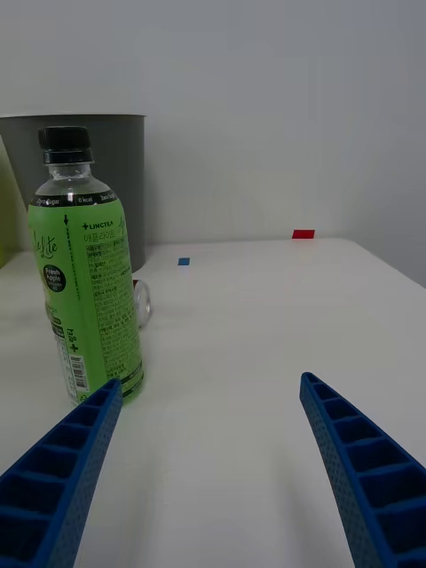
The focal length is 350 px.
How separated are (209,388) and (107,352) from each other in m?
0.097

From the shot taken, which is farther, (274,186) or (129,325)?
(274,186)

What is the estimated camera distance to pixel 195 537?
19.0cm

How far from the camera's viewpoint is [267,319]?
0.408 m

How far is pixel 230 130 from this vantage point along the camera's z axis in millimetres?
606

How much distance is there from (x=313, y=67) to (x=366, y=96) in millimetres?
108

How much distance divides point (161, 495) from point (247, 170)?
0.554 m

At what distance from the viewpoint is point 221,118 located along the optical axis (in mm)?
595

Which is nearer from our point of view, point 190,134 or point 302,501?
point 302,501

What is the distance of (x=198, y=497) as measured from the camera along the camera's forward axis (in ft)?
0.690

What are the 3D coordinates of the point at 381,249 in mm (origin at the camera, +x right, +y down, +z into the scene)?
(359, -74, 735)

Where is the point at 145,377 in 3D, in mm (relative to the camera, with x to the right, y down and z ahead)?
(-60, 84, 316)

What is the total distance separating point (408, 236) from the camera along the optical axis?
2.378 feet

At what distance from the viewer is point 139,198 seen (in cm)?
52.7

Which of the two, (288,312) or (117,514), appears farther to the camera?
(288,312)

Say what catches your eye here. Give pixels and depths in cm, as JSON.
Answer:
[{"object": "green bottle", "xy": [85, 293], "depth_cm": 23.1}, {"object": "gray bin", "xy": [115, 177], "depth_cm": 47.0}]

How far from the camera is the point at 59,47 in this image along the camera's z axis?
0.529 metres

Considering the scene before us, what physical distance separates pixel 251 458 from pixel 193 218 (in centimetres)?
50.6
